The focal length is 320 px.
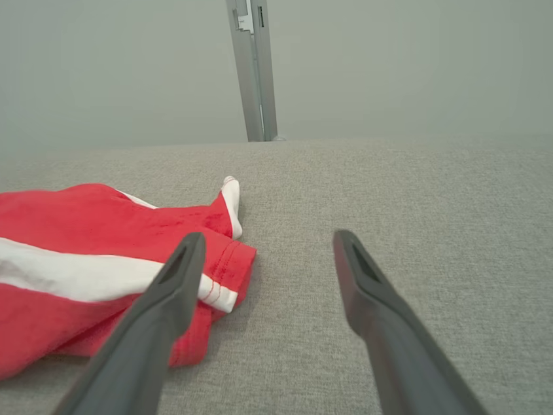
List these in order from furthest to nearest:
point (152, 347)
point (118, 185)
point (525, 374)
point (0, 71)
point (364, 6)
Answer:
1. point (0, 71)
2. point (364, 6)
3. point (118, 185)
4. point (525, 374)
5. point (152, 347)

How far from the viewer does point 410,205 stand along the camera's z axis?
0.915 feet

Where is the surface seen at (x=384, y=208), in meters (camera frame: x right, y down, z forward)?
(0.090, 0.001, 0.276)

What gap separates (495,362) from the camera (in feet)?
0.554

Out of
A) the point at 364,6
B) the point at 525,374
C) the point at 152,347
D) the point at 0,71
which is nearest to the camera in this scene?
the point at 152,347

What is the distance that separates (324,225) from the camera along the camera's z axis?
0.262 m

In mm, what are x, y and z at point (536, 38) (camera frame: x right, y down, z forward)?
(455, -296, 576)

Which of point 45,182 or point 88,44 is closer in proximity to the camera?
point 45,182

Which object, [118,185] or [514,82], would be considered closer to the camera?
[118,185]

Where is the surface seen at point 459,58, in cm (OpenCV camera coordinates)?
(33.7, -27.5, 61.2)

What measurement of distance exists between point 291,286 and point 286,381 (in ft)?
0.201

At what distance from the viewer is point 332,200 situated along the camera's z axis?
0.290 metres

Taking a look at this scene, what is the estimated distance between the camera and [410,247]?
0.778ft

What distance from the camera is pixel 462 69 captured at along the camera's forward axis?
0.622 m

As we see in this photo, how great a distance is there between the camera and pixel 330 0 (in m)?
0.581

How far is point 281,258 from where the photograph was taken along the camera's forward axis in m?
0.235

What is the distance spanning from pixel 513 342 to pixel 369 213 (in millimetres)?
128

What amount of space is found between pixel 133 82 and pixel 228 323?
0.678 meters

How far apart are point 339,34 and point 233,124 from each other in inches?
11.16

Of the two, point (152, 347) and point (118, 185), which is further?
point (118, 185)

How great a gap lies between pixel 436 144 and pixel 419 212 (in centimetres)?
15.5

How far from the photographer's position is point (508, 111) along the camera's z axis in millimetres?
656

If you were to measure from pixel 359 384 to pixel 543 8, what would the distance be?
2.303ft
